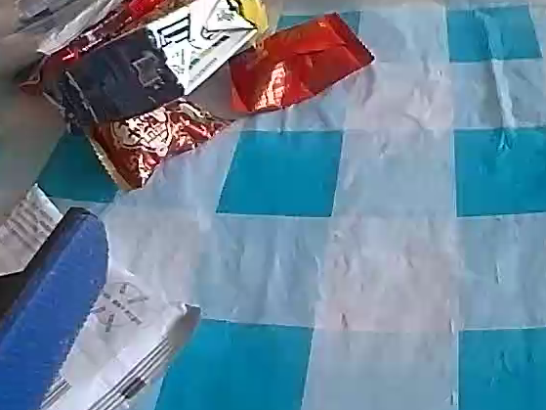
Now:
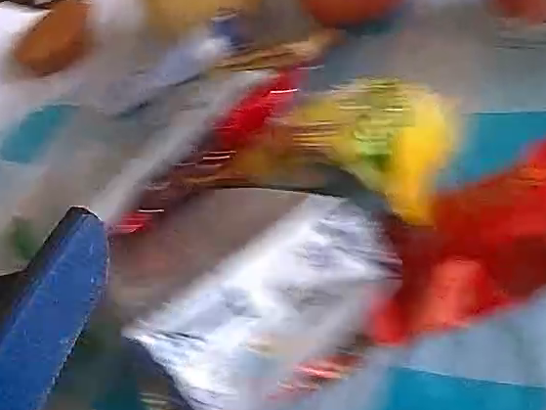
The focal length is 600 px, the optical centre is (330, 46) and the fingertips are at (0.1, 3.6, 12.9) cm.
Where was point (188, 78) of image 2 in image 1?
out of view
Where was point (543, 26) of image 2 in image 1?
out of view
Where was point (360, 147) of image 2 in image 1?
[221, 7]
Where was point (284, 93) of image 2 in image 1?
out of view
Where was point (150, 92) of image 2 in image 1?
[55, 2]
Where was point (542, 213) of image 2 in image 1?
[327, 40]
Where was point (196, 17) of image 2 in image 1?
out of view
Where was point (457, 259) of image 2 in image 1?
[278, 65]
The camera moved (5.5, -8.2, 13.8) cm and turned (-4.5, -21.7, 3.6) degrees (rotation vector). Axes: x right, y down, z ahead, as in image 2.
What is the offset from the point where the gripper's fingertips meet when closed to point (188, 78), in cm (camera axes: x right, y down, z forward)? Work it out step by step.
Same point in image 1: out of view, so can't triangulate
Depth by eye ≈ 30.2 cm
Right of the camera ≈ -7.3 cm
Down from the camera ≈ 1.7 cm
Offset = (right, down, depth) - fingertips = (-7.3, 1.7, 30.2) - (0.1, 3.6, 12.9) = (-7.4, -1.9, 17.3) cm
Between the fingers? no
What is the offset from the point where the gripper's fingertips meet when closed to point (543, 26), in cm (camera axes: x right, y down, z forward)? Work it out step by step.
Same point in image 1: out of view, so can't triangulate
Depth by eye ≈ 24.7 cm
Right of the camera ≈ 9.2 cm
Down from the camera ≈ -0.8 cm
Offset = (right, down, depth) - fingertips = (9.2, -0.8, 24.7) - (0.1, 3.6, 12.9) = (9.1, -4.4, 11.8) cm
Between the fingers? no
